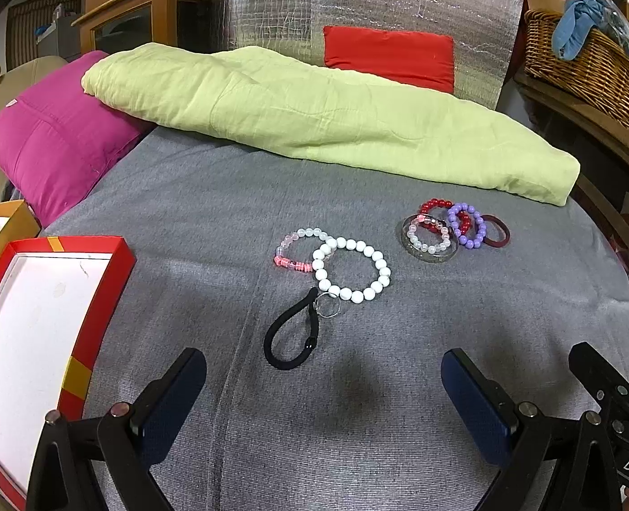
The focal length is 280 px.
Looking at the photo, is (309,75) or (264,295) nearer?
(264,295)

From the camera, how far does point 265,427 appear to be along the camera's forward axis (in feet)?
0.46

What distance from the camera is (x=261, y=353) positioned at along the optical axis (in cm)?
17.8

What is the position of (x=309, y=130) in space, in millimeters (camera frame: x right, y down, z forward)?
(-7, -166, 341)

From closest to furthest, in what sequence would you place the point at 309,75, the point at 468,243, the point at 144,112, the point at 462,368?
1. the point at 462,368
2. the point at 468,243
3. the point at 144,112
4. the point at 309,75

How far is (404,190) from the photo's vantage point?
0.33m

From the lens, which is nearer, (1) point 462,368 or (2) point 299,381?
(1) point 462,368

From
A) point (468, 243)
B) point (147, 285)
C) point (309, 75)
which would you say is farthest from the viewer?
point (309, 75)

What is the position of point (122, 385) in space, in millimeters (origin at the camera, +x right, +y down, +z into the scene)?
(-138, 89, 146)

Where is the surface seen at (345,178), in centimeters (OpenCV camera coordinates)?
(3.8, -9.8, 34.0)

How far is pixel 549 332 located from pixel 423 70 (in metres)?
0.78

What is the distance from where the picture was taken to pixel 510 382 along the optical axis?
158mm

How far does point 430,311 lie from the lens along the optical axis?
20.5 cm

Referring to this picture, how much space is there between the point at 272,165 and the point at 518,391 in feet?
1.22

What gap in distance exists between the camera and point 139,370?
157 mm

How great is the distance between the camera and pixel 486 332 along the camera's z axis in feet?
0.62

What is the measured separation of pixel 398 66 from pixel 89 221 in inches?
32.79

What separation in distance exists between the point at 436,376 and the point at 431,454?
0.06m

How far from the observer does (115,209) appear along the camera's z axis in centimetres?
28.2

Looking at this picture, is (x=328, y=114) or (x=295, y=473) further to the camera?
(x=328, y=114)

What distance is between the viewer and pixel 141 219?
0.885 feet

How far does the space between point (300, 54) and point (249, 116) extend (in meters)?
0.65

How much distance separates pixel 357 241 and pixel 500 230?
19.7 cm
